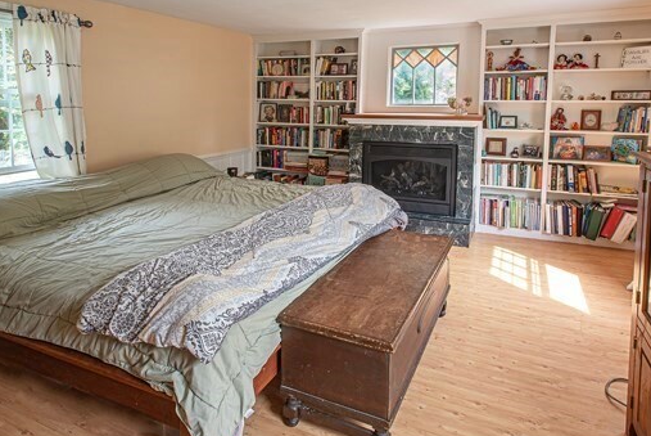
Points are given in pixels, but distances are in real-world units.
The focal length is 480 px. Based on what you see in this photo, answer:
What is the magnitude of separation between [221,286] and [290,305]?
35 cm

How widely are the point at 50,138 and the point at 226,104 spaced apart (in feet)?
7.47

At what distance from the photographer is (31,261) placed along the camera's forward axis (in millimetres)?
2246

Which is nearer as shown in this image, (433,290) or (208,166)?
(433,290)

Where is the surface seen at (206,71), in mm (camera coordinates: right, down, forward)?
(-1256, -1542, 5061)

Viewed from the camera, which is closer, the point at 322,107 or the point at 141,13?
the point at 141,13

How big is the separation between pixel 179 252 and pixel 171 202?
1.41 metres

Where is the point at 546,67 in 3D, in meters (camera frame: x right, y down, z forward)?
(2.16, -1.47, 4.65)

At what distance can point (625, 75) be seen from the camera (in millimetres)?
4388

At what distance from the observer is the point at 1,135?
3378mm

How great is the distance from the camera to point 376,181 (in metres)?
5.14

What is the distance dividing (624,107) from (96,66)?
4634 mm

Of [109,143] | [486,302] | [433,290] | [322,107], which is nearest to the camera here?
[433,290]

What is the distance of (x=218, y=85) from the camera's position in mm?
5297

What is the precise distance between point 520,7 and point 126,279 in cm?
377

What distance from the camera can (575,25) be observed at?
4.43 meters

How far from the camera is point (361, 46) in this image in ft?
17.1

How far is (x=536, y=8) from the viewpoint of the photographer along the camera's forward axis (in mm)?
4028

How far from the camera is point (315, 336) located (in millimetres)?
1903

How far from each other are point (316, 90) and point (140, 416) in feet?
14.0

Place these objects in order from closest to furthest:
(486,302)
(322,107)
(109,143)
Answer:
(486,302) → (109,143) → (322,107)

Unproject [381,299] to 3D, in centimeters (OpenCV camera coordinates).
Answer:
(25, 36, 214)

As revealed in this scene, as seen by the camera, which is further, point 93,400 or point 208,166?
point 208,166
